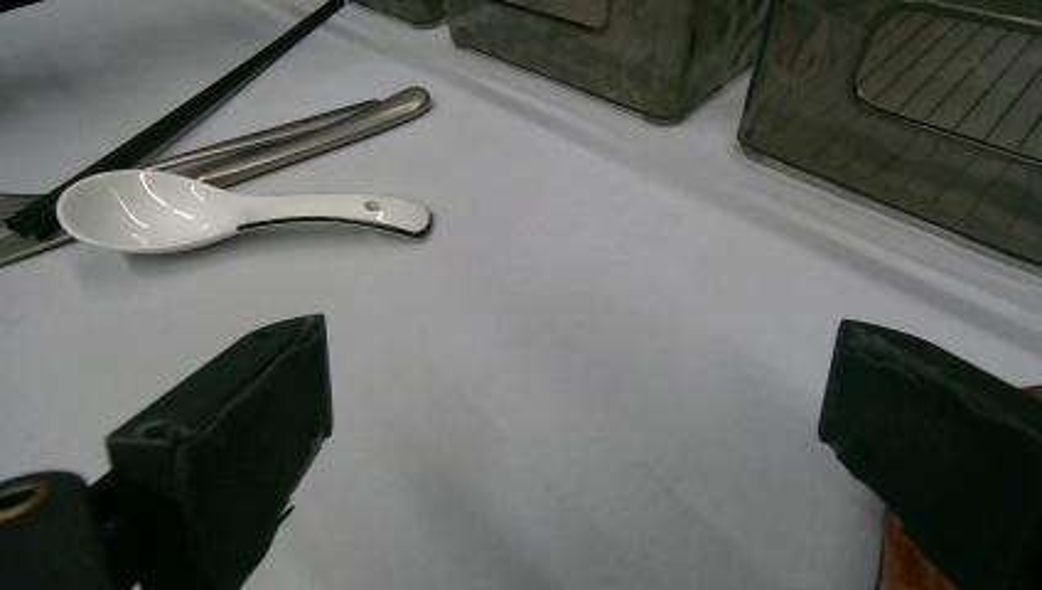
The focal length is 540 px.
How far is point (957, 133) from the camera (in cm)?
15.4
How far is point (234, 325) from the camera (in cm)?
17.5
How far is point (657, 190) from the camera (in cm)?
19.7
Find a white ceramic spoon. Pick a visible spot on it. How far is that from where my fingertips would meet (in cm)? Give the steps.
Where the fingertips would meet: at (562, 336), depth ~ 11.2 cm
White ceramic spoon: at (222, 210), depth ~ 19.7 cm
Ahead = object depth - fingertip depth = 19.7 - 11.2 = 8.5 cm
Right of the fingertips ~ -11.9 cm
Down from the fingertips ~ -4.1 cm
Total distance = sqrt(ahead**2 + right**2 + down**2) = sqrt(8.5**2 + (-11.9)**2 + (-4.1)**2) = 15.2 cm
